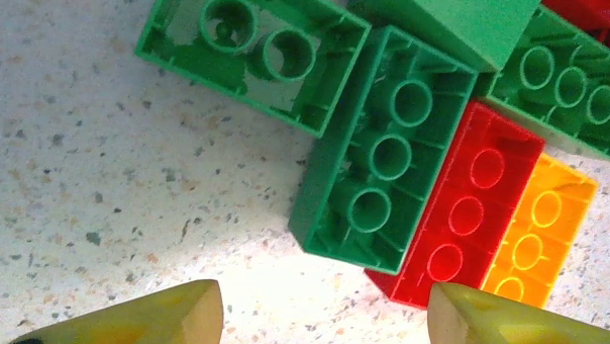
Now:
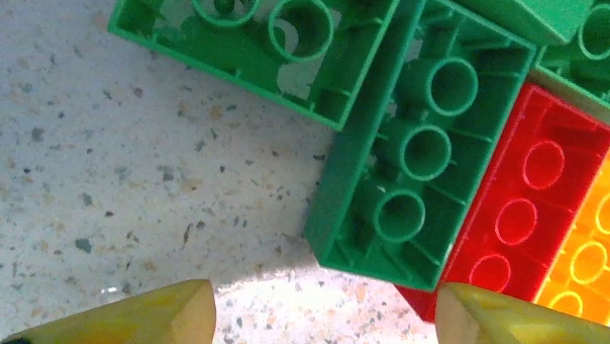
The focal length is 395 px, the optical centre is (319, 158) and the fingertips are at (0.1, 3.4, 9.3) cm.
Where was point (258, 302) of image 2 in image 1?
[247, 291]
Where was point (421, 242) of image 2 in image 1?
[387, 232]
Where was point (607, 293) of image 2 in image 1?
[543, 278]
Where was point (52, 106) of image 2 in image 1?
[71, 116]
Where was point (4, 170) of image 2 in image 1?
[27, 171]
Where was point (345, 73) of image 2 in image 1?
[324, 90]
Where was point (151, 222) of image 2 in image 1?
[154, 218]
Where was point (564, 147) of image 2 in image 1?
[503, 154]
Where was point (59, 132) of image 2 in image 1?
[76, 138]
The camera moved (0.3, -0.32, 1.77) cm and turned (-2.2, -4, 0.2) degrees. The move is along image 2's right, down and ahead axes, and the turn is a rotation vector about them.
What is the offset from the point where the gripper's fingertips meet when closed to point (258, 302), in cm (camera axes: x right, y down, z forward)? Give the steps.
Same point in image 1: (247, 291)
Lens distortion: small
Without the rotation = (247, 291) rotated by (2.2, 4, -0.2) degrees = (276, 273)
Parallax in y = 273 - 302 = -29 px
Pixels from centre = 273 - 158 = 115 px
Depth = (focal length * move down - pixels from centre * move ahead) / parallax = (395 * (-0.32) - 115 * 1.77) / (-29) = (-126.4 - 203.55) / (-29) = -329.95 / (-29) = 11.4 cm
Right of the camera = (x - centre x) * depth / focal length = (258 - 319) * 11.4 / 395 = -1.8 cm
Down from the camera = (y - centre y) * depth / focal length = (302 - 158) * 11.4 / 395 = 4.2 cm
Offset = (right, down, depth) - fingertips = (-1.8, 4.2, 11.4) - (0.1, 3.4, 9.3) = (-1.9, 0.8, 2.1) cm
Would closing now pinch that exact spot? maybe
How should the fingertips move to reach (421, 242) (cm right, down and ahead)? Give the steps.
Same point in image 1: (387, 232)
Lens distortion: small
Without the rotation = (387, 232) rotated by (2.2, 4, -0.2) degrees = (415, 217)
Parallax in y = 217 - 242 = -25 px
Pixels from centre = 217 - 158 = 59 px
Depth = (focal length * move down - pixels from centre * move ahead) / parallax = (395 * (-0.32) - 59 * 1.77) / (-25) = (-126.4 - 104.43) / (-25) = -230.83 / (-25) = 9.2 cm
Right of the camera = (x - centre x) * depth / focal length = (421 - 319) * 9.2 / 395 = 2.4 cm
Down from the camera = (y - centre y) * depth / focal length = (242 - 158) * 9.2 / 395 = 2.0 cm
Offset = (right, down, depth) - fingertips = (2.4, 2.0, 9.2) - (0.1, 3.4, 9.3) = (2.3, -1.4, -0.1) cm
Would closing now pinch that exact spot? maybe
